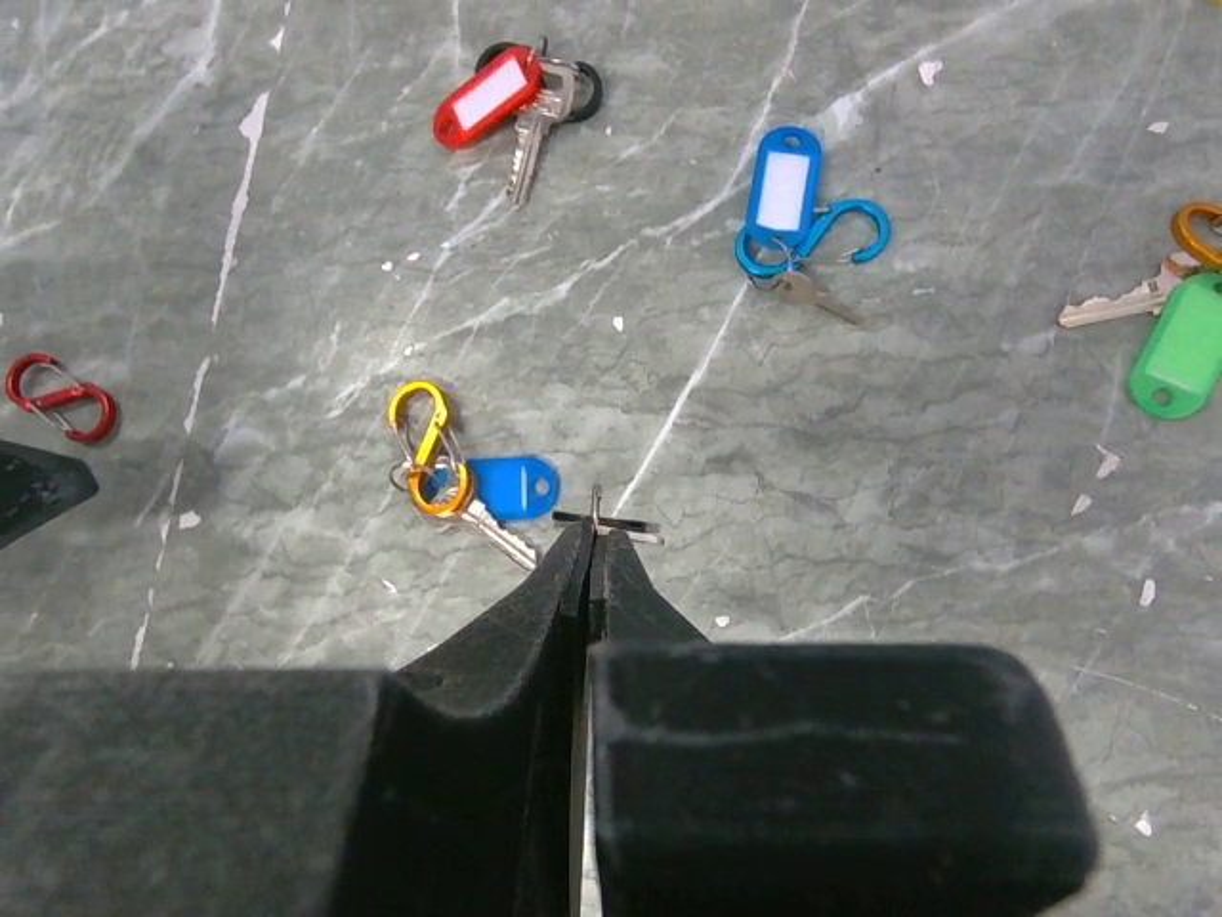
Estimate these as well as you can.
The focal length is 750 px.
1. If this photo were printed on thin paper and held up to a light, would the green tag at x=1173, y=377 look to the right or left of the red tag at x=506, y=85 when seen from the back?
left
2. Treating the image as a 2D array with row 0 at the bottom, is the green tag at x=1173, y=377 in a higher-numbered row than the red tag at x=506, y=85?
no
3. Printing this photo line by line beginning at the top, would the red tag at x=506, y=85 start printing later than the green tag at x=1173, y=377?
no
